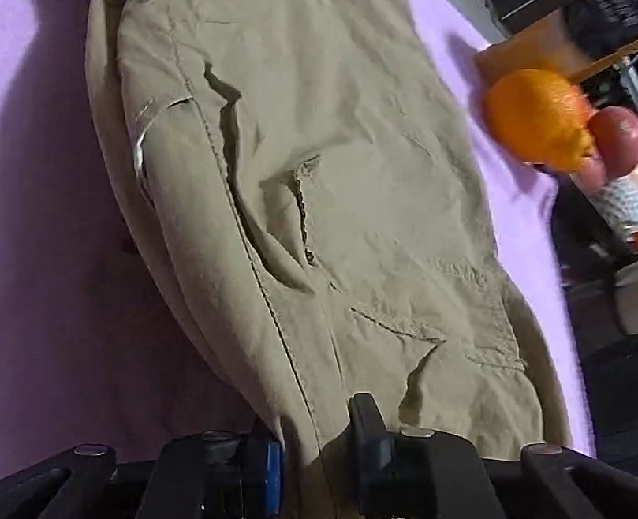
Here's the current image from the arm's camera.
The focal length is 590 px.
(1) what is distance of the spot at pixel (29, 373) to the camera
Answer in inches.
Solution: The spot at pixel (29, 373) sits about 7 in away.
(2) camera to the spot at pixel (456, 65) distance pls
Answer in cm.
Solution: 56 cm.
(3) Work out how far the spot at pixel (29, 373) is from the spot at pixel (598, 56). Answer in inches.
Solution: ~23 in
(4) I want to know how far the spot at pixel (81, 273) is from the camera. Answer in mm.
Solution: That's 197 mm.
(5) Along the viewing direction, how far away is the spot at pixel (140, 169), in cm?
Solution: About 15 cm from the camera.
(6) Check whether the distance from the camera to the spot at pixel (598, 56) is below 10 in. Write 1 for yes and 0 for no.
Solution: 0
